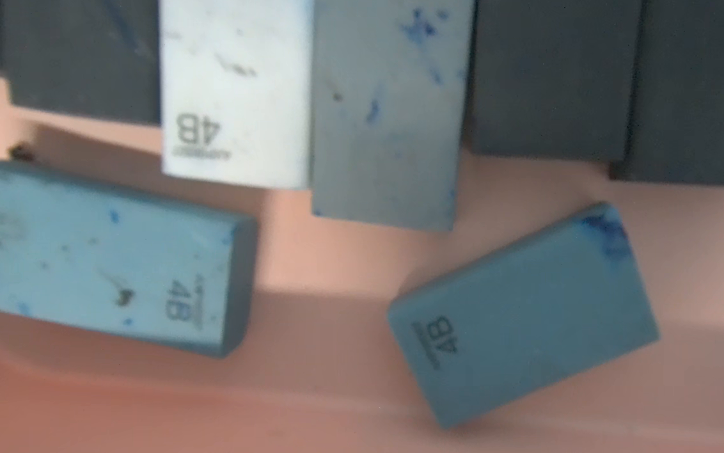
### how far between the surface at x=220, y=143 and the surface at x=93, y=217
(in inches) Use a full sentence.
Measured in 3D, the distance from the surface at x=220, y=143 to the surface at x=93, y=217 is 1.0 inches.

### Compute the depth of the surface at x=29, y=69 in camera coordinates. (in inches) Use a full sentence.
The surface at x=29, y=69 appears at a camera distance of 3.2 inches.

### Which one is more in the foreground, the surface at x=552, y=396 or the surface at x=698, y=14? Use a full sentence.
Of the surface at x=552, y=396 and the surface at x=698, y=14, the shallower in depth is the surface at x=698, y=14.

### Depth estimate for the surface at x=34, y=262, please. (in inches) Use a full sentence.
The range from the camera to the surface at x=34, y=262 is 3.4 inches.

### How far is the surface at x=93, y=217 from where the picture was taken? (in inches) Use a full sentence.
The surface at x=93, y=217 lies at roughly 3.3 inches from the camera.

### Can you tell if the surface at x=220, y=143 is more than 6 inches away from the camera?
No.

### camera to the surface at x=409, y=254 distance pls
(in inches) Use a full sentence.
From the lens, the surface at x=409, y=254 is about 3.4 inches away.

